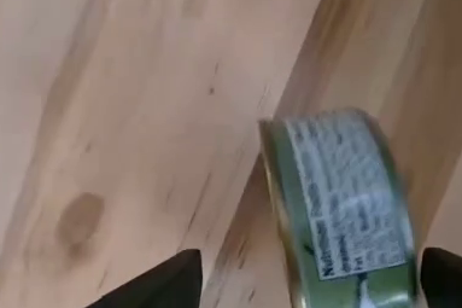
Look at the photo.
Lining up the fingers on the green albacore tuna can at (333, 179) means moving them 0.3 cm right and 2.5 cm up.
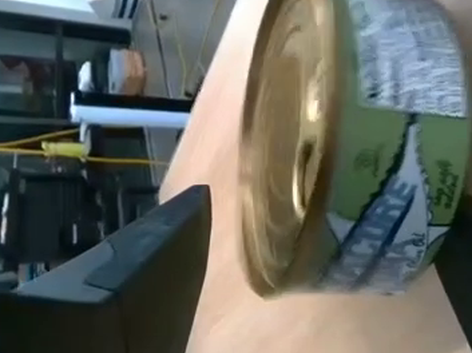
Lining up the fingers on the gold-lidded can at (352, 186) means moving them 0.3 cm right and 1.6 cm up.
